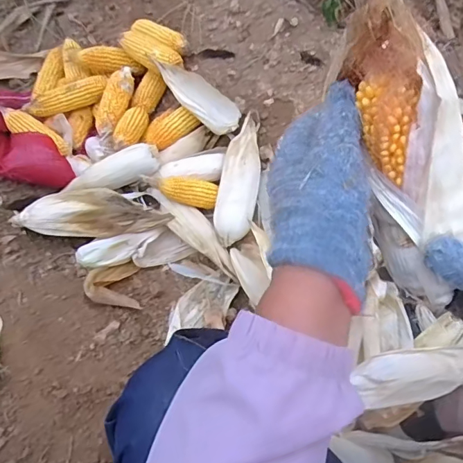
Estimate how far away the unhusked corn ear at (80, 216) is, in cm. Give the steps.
Opposite edges: (11, 217), (173, 217)
True span ≈ 29.6 cm
Apparent span = 173 - 11 = 162 px
Focal length ≈ 450 px
Depth = focal length * true span / apparent span = 450 * 29.6 / 162 = 82.2 cm
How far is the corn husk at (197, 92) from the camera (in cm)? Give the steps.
Opposite edges: (152, 59), (238, 127)
True span ≈ 21.8 cm
Apparent span = sqrt((238 - 152)^2 + (127 - 59)^2) = 110 px
Depth = focal length * true span / apparent span = 450 * 21.8 / 110 = 89.2 cm
